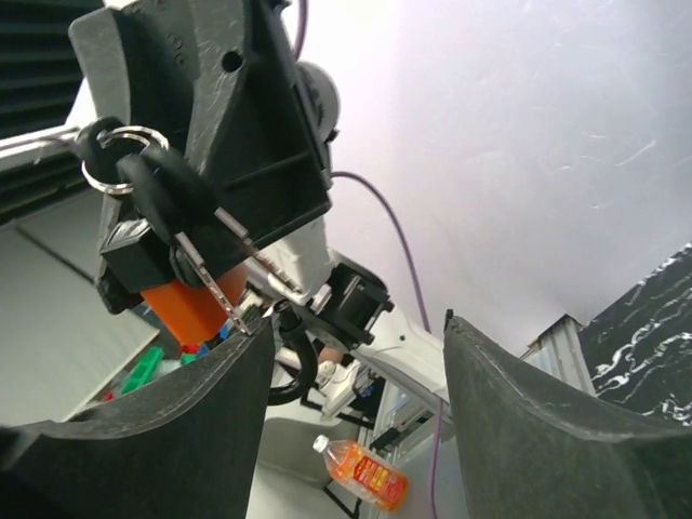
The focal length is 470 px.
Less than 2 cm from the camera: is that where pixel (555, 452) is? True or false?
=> false
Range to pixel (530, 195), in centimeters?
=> approximately 75 cm
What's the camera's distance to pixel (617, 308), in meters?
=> approximately 0.73 m
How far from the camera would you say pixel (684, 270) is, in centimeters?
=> approximately 65 cm
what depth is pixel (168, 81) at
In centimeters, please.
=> approximately 19 cm
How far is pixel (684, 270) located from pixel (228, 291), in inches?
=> approximately 28 in
